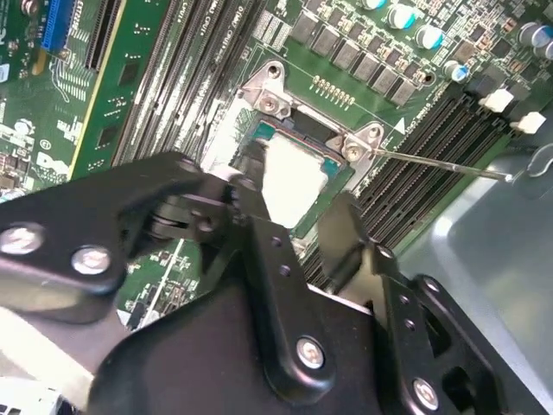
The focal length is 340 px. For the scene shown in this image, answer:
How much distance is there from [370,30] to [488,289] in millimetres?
123

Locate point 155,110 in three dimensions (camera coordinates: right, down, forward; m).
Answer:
(-0.055, -0.044, 0.159)

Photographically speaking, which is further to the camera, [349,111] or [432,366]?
[349,111]

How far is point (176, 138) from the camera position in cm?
16.7

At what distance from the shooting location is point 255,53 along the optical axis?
0.481 ft

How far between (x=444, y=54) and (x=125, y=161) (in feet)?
0.513

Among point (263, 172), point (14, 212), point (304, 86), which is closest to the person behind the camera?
point (14, 212)

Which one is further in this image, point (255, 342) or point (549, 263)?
point (549, 263)

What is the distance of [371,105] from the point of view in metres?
0.158

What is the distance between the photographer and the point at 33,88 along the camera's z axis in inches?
6.12

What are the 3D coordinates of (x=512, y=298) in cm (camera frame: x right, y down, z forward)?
(9.8, 3.8, 14.0)

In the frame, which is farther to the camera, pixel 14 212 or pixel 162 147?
pixel 162 147

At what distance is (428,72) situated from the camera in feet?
0.494

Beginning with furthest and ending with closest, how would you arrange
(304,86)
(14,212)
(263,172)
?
1. (304,86)
2. (263,172)
3. (14,212)

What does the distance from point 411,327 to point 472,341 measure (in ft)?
0.081

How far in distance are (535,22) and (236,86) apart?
0.127 metres

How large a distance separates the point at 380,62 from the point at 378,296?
103mm

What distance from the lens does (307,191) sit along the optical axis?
17.5 cm

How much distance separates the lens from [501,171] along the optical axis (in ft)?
0.564

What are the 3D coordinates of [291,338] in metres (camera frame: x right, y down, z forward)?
(0.003, 0.024, 0.062)

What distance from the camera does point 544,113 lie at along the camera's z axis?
0.158 meters

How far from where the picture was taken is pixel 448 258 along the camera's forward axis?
0.178m

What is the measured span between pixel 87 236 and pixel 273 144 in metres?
0.110
